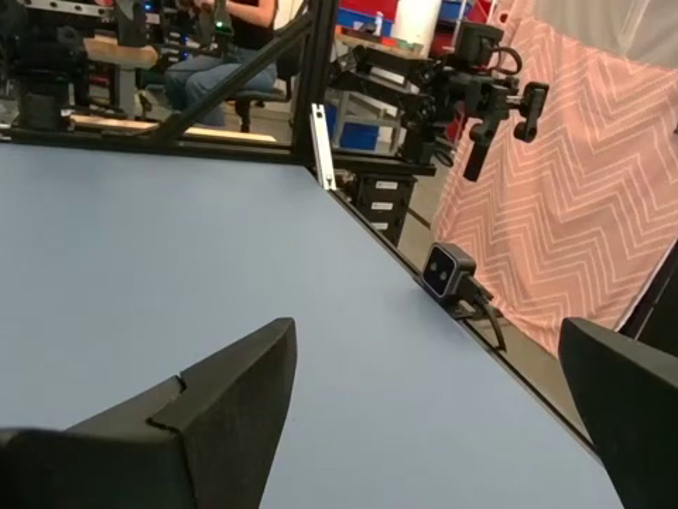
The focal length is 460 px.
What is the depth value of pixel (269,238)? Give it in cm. 57 cm.
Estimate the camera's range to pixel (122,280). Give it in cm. 43 cm.
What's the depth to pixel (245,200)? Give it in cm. 66 cm.
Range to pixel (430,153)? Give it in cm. 97 cm.
